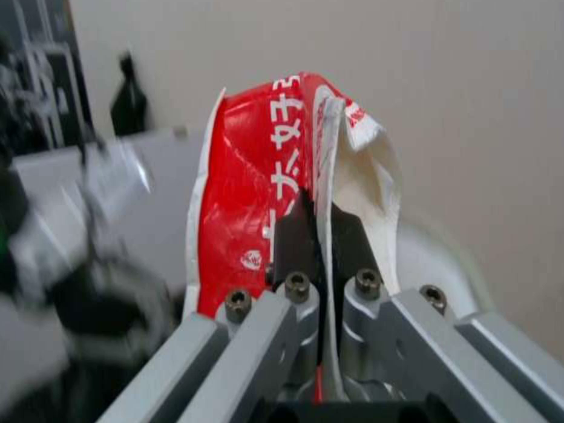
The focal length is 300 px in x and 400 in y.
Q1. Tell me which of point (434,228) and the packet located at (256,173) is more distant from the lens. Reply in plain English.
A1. I'd go with point (434,228).

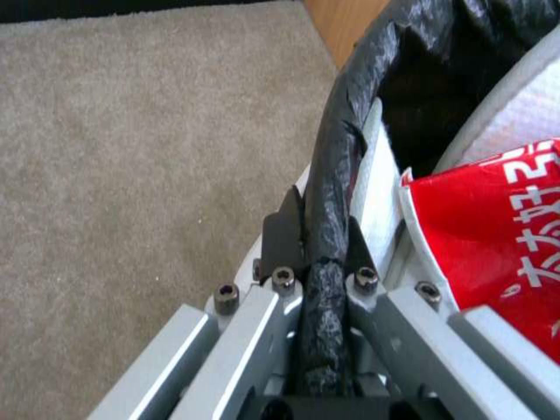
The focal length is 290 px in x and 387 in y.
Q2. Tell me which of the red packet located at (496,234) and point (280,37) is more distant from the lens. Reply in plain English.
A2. I'd go with point (280,37).

